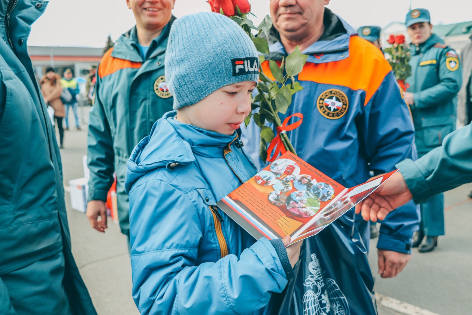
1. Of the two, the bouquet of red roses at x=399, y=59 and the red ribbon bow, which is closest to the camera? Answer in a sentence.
The nearer one is the red ribbon bow.
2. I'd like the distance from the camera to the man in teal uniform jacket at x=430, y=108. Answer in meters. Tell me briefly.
Somewhere near 3.7 m.
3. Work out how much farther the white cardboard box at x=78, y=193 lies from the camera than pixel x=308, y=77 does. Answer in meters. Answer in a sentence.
I'd say 2.1 m.
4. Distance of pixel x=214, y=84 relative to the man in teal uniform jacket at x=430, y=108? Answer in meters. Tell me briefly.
About 2.3 m, straight-line.
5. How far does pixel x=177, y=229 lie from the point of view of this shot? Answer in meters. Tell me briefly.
Around 1.8 m.
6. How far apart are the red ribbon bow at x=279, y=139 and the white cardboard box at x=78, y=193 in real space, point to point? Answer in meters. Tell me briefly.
Close to 2.8 m.
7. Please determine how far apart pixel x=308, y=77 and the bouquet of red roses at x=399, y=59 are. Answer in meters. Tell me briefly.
Around 1.9 m.
